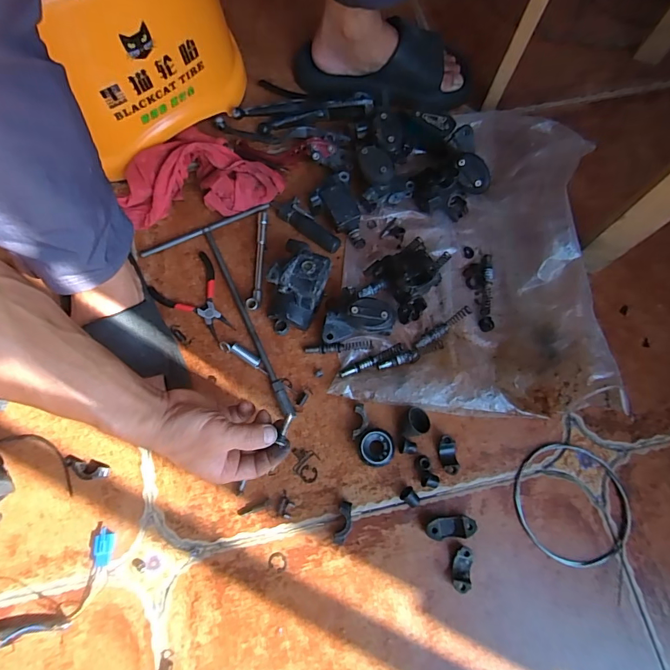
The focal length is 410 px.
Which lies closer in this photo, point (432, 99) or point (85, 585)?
point (85, 585)

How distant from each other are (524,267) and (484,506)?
0.288 metres

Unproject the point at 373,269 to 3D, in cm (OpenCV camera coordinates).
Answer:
(5.0, -8.5, 53.9)

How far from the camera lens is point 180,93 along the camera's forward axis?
526 mm

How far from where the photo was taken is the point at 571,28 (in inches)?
25.33

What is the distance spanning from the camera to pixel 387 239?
55.4 centimetres

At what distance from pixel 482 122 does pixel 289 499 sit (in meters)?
0.550

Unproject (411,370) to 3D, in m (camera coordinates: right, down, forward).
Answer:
(0.091, 0.043, 0.489)

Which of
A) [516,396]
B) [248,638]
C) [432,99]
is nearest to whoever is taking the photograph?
[248,638]

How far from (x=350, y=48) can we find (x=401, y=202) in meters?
0.212

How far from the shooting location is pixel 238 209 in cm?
54.7

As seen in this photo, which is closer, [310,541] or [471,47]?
[310,541]

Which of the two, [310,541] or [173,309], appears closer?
[310,541]

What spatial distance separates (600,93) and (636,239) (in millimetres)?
305

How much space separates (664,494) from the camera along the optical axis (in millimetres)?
461

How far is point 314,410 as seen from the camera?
0.490 meters

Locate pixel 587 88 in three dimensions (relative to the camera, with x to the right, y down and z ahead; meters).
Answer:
(0.382, -0.373, 0.624)

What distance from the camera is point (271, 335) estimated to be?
1.700 feet

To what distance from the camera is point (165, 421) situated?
35.7cm

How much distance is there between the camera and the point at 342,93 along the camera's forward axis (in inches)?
23.61

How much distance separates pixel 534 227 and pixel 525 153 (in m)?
0.105

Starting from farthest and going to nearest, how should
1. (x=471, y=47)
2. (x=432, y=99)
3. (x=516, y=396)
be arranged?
(x=471, y=47) → (x=432, y=99) → (x=516, y=396)

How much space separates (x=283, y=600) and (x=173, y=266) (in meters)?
0.416
